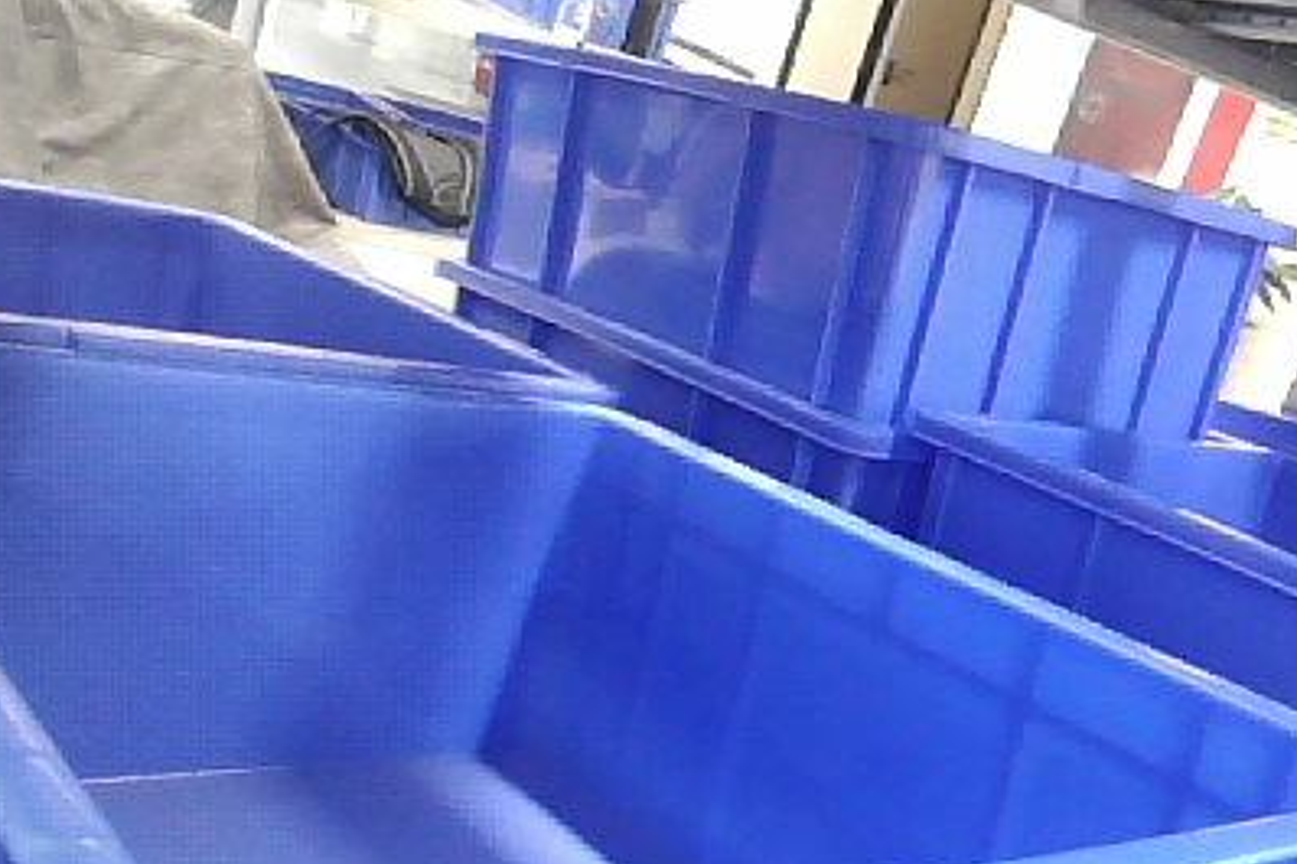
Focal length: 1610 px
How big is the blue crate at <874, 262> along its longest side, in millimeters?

481 mm

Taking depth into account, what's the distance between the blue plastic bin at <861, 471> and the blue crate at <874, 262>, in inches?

4.2 in

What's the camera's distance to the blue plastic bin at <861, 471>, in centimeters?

83.5 cm

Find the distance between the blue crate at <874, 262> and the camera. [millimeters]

820 mm

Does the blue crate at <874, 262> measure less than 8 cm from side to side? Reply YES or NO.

NO

